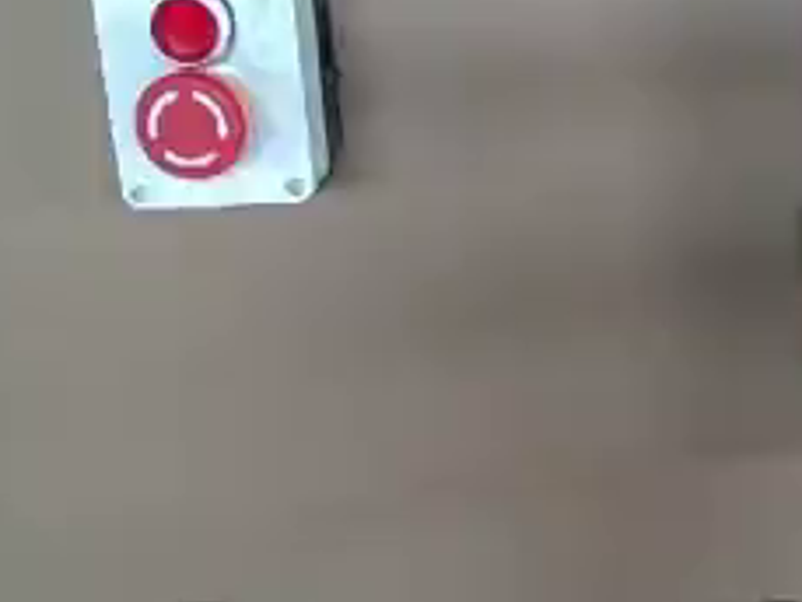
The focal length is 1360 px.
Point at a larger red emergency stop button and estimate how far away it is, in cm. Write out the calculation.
Pixel: (194, 127)
Opposite edges: (134, 124), (246, 124)
Size in pixels = 246 - 134 = 112 px
True size ≈ 3.9 cm
Depth = focal length × true size / size in pixels = 1360 × 3.9 / 112 = 47.4 cm
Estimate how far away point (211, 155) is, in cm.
47.7
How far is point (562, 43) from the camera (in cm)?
54.7
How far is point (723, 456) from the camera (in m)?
0.606
